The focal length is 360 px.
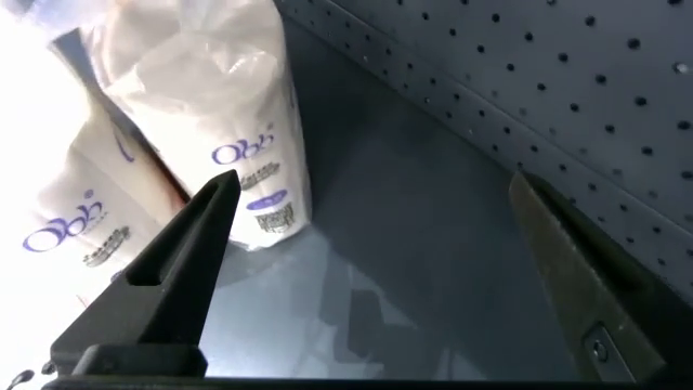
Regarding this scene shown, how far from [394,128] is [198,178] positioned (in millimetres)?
197

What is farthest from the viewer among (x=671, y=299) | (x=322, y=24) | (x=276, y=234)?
(x=322, y=24)

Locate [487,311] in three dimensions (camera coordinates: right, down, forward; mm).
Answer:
(101, 85, 253)

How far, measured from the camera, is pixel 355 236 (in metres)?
0.275

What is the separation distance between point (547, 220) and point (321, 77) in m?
0.291

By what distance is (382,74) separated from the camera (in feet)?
1.134

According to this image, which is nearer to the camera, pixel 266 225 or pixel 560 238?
pixel 560 238

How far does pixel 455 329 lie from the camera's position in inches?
9.71

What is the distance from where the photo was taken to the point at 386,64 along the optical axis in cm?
33.6

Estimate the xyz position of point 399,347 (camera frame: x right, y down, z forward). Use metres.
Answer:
(0.035, 0.105, 0.240)

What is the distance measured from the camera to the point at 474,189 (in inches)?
11.78

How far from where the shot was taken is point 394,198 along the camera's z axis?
0.292 meters

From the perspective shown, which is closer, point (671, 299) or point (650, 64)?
point (671, 299)

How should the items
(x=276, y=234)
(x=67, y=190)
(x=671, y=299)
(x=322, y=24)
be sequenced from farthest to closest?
(x=322, y=24)
(x=276, y=234)
(x=67, y=190)
(x=671, y=299)

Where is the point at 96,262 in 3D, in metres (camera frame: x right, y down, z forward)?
(-0.114, 0.033, 0.162)

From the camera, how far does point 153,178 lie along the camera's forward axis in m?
0.183

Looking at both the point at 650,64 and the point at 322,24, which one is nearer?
the point at 650,64

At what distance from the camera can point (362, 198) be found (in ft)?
0.955

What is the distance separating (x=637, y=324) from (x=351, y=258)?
0.208 m

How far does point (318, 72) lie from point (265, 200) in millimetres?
191

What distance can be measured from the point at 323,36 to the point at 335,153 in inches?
5.56

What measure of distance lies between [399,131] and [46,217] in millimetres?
259

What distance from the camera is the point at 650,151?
224 mm
